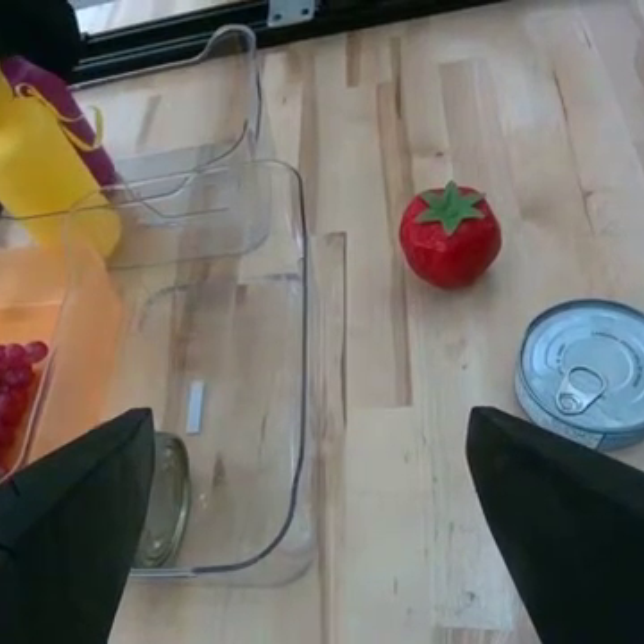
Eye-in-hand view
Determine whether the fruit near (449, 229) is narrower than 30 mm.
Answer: no
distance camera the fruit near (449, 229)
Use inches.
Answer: approx. 14.5 in
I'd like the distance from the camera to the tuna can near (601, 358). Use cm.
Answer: approx. 33.0 cm
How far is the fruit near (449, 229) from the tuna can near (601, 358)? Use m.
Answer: approx. 0.116 m
